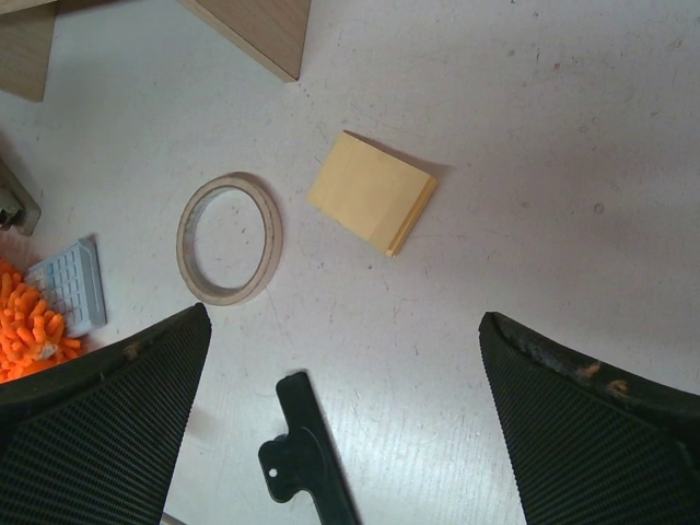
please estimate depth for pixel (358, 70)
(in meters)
0.278
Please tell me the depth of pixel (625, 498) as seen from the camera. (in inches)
2.8
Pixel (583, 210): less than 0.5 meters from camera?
Yes
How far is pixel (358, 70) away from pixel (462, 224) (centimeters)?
12.4
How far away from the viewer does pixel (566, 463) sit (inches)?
3.6
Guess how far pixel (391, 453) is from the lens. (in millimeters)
251
